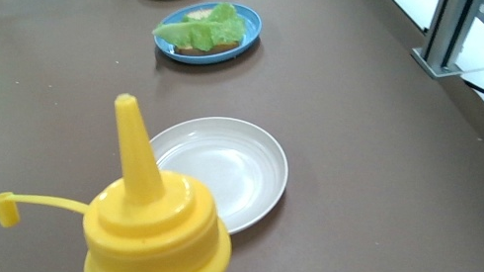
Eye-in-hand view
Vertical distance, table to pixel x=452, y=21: 7.9 cm
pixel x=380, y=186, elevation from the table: 0.0 cm
